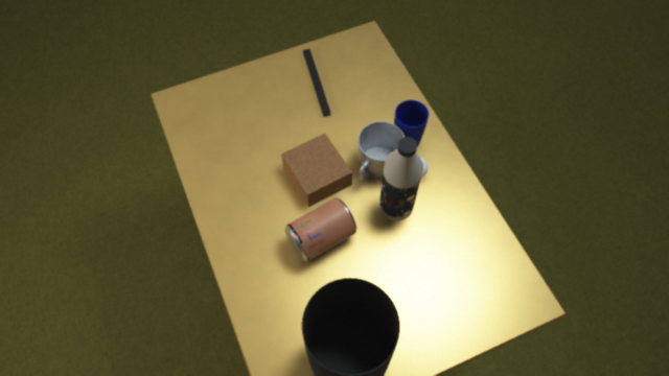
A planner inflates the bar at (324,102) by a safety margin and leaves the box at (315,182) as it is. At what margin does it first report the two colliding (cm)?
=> 7 cm
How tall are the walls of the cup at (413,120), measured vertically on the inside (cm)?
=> 8 cm
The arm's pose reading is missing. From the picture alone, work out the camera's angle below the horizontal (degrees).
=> 61°
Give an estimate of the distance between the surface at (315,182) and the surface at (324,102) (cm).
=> 22 cm
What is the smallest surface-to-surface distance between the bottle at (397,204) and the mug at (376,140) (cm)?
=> 2 cm
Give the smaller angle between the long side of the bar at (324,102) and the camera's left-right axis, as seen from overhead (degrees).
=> 75°
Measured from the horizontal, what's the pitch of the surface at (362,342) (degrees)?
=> 0°
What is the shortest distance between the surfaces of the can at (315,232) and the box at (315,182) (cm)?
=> 3 cm
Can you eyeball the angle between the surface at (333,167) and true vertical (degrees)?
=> 90°
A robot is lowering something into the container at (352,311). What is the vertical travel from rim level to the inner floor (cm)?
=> 17 cm
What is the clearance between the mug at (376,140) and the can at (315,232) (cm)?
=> 6 cm
